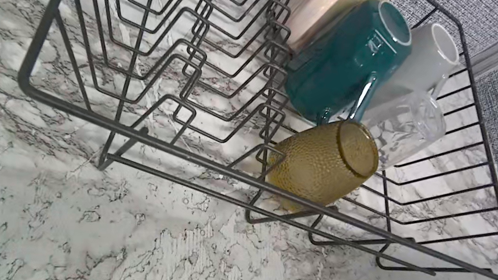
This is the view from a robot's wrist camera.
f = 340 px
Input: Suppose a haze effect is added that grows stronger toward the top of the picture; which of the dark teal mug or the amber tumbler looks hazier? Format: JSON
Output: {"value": "the dark teal mug"}
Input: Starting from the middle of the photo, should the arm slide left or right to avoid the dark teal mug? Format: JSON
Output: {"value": "left"}
